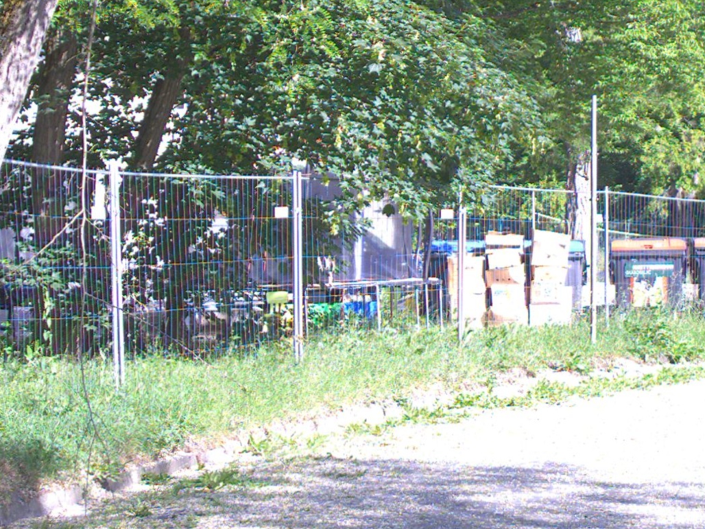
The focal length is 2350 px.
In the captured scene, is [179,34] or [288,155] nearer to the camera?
[288,155]

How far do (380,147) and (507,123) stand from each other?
1.24m

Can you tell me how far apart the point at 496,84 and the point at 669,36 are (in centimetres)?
1780

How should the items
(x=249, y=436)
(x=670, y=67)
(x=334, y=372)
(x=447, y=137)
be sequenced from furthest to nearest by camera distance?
1. (x=670, y=67)
2. (x=447, y=137)
3. (x=334, y=372)
4. (x=249, y=436)

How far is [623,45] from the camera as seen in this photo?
129ft

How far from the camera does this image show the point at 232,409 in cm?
1703

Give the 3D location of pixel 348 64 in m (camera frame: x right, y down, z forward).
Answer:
(-0.03, -1.83, 21.66)

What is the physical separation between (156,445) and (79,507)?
169cm

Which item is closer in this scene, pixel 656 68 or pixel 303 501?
pixel 303 501

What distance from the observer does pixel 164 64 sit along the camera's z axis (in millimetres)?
22078

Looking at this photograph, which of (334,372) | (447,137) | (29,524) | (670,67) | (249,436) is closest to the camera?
(29,524)

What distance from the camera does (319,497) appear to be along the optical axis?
13.3 m

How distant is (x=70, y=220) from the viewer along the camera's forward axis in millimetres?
23103

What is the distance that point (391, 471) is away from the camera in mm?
14601

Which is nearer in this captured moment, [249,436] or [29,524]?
[29,524]

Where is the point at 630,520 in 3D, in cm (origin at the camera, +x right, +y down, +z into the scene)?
(143, 131, 1206)

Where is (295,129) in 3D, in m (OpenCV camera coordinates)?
(-0.52, -1.23, 21.63)

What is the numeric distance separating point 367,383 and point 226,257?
3850 millimetres

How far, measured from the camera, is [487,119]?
82.2 ft

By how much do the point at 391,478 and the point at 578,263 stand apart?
79.1 ft

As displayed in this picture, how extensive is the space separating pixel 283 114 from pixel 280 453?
608 centimetres

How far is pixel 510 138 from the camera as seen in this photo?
846 inches

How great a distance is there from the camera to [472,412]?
19.1m
